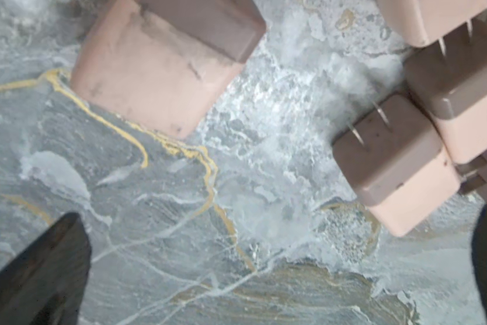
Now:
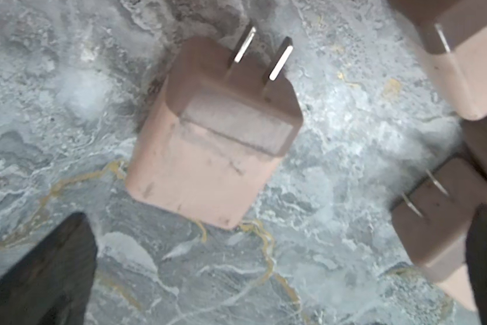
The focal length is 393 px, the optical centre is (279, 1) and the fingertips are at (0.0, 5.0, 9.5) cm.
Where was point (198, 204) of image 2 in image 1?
[149, 109]
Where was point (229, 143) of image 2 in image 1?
[191, 41]
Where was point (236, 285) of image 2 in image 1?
[173, 216]
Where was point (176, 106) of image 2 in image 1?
out of view
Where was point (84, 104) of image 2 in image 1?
[24, 0]
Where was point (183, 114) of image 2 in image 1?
[145, 3]
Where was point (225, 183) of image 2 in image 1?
[181, 87]
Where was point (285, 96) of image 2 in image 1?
[249, 5]
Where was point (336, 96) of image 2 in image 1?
[293, 21]
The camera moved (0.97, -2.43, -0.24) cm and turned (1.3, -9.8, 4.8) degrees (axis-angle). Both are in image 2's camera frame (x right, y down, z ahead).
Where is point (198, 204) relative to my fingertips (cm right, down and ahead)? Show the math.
Same point in image 1: (149, 109)
Lens distortion: small
Corrected for the turn = (149, 109) rotated by (-1.3, 9.8, -4.8) degrees = (229, 122)
Parallax in y = 122 - 204 = -82 px
Pixels from centre = 122 - 1 = 121 px
Depth = (focal length · move down - pixels from centre · move ahead) / parallax = (393 · (-2.43) - 121 · (-0.24)) / (-82) = (-954.99 - (-29.04)) / (-82) = -925.95 / (-82) = 11.3 cm
Right of the camera ≈ -2.3 cm
Down from the camera ≈ 5.5 cm
From the fingertips = (right, down, depth) - fingertips = (-2.3, 5.5, 11.3) - (0.0, 5.0, 9.5) = (-2.3, 0.5, 1.8) cm
Between the fingers? maybe
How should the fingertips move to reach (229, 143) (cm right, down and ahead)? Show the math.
Same point in image 1: (191, 41)
Lens distortion: small
Corrected for the turn = (191, 41) rotated by (-1.3, 9.8, -4.8) degrees = (263, 53)
Parallax in y = 53 - 143 = -90 px
Pixels from centre = 53 - 1 = 52 px
Depth = (focal length · move down - pixels from centre · move ahead) / parallax = (393 · (-2.43) - 52 · (-0.24)) / (-90) = (-954.99 - (-12.48)) / (-90) = -942.51 / (-90) = 10.5 cm
Right of the camera ≈ -1.3 cm
Down from the camera ≈ 3.5 cm
From the fingertips = (right, down, depth) - fingertips = (-1.3, 3.5, 10.5) - (0.0, 5.0, 9.5) = (-1.3, -1.5, 1.0) cm
Between the fingers? no
